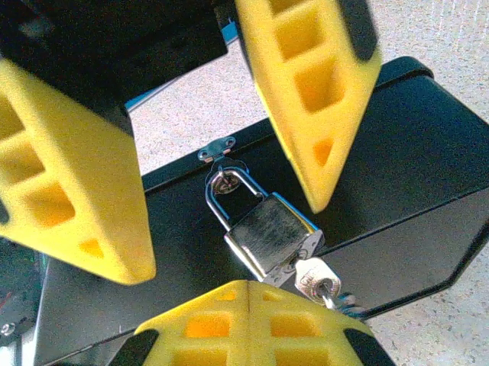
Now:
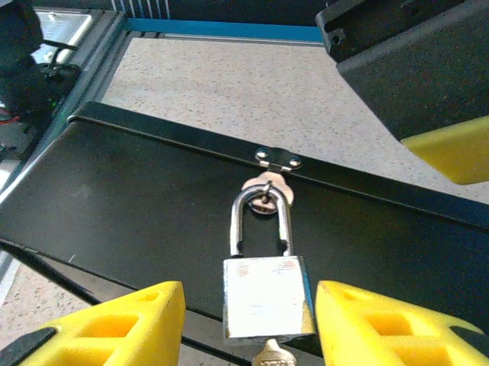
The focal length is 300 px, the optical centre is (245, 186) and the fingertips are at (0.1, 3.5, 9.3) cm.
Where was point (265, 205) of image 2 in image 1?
[230, 184]
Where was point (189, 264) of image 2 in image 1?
[209, 259]
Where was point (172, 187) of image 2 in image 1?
[162, 227]
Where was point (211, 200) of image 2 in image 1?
[192, 212]
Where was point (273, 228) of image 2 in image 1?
[246, 193]
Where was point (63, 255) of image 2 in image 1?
[111, 332]
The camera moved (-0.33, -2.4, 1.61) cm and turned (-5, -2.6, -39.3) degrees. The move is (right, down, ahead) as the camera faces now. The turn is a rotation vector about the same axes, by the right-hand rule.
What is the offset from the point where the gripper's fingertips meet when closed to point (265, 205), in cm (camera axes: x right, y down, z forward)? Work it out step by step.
Same point in image 1: (230, 184)
Lens distortion: small
Corrected for the turn = (230, 184) rotated by (5, 2.6, 39.3) degrees = (256, 155)
Disparity in y = 155 - 205 = -50 px
Pixels from centre = 155 - 186 = -31 px
Depth = (focal length · move down - pixels from centre · move ahead) / disparity = (300 · (-2.4) - (-31) · 1.61) / (-50) = (-720 - (-49.91)) / (-50) = -670.09 / (-50) = 13.4 cm
Right of the camera = (x - centre x) · depth / focal length = (265 - 245) · 13.4 / 300 = 0.9 cm
Down from the camera = (y - centre y) · depth / focal length = (205 - 186) · 13.4 / 300 = 0.8 cm
Offset = (right, down, depth) - fingertips = (0.9, 0.8, 13.4) - (0.1, 3.5, 9.3) = (0.8, -2.7, 4.1) cm
Between the fingers? no
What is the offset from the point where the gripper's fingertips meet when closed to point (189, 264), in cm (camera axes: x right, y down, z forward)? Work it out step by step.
Same point in image 1: (209, 259)
Lens distortion: small
Corrected for the turn = (209, 259) rotated by (5, 2.6, 39.3) degrees = (193, 199)
Disparity in y = 199 - 264 = -65 px
Pixels from centre = 199 - 186 = 13 px
Depth = (focal length · move down - pixels from centre · move ahead) / disparity = (300 · (-2.4) - 13 · 1.61) / (-65) = (-720 - 20.93) / (-65) = -740.93 / (-65) = 11.4 cm
Right of the camera = (x - centre x) · depth / focal length = (189 - 245) · 11.4 / 300 = -2.1 cm
Down from the camera = (y - centre y) · depth / focal length = (264 - 186) · 11.4 / 300 = 3.0 cm
Offset = (right, down, depth) - fingertips = (-2.1, 3.0, 11.4) - (0.1, 3.5, 9.3) = (-2.2, -0.5, 2.1) cm
Between the fingers? no
